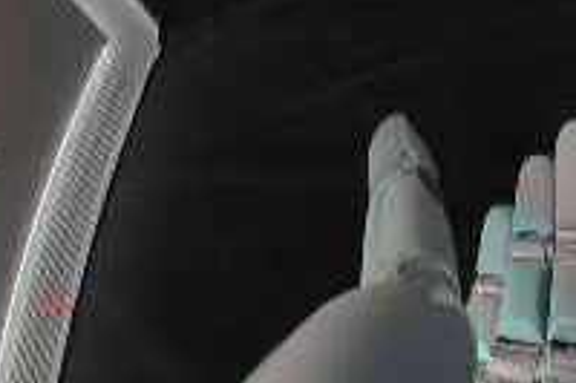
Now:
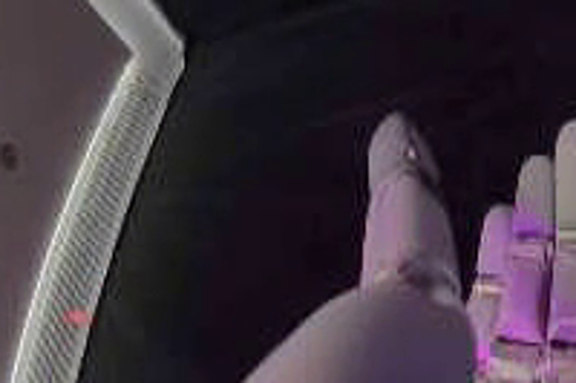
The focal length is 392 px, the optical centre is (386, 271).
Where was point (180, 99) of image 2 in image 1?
[156, 84]
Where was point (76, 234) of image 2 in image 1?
[55, 225]
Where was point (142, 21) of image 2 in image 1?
[117, 6]
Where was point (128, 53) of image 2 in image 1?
[103, 39]
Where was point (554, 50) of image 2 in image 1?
[530, 27]
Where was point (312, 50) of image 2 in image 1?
[288, 30]
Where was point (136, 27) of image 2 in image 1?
[111, 12]
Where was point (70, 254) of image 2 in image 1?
[49, 246]
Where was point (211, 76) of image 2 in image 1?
[188, 60]
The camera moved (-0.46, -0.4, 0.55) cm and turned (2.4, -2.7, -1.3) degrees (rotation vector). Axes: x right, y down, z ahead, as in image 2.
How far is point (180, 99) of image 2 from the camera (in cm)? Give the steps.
In image 1: (156, 84)
Lens distortion: too large to triangulate
Depth by eye ≈ 123.9 cm
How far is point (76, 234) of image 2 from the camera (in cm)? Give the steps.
In image 1: (55, 225)
Lens distortion: too large to triangulate
Depth by eye ≈ 103.3 cm
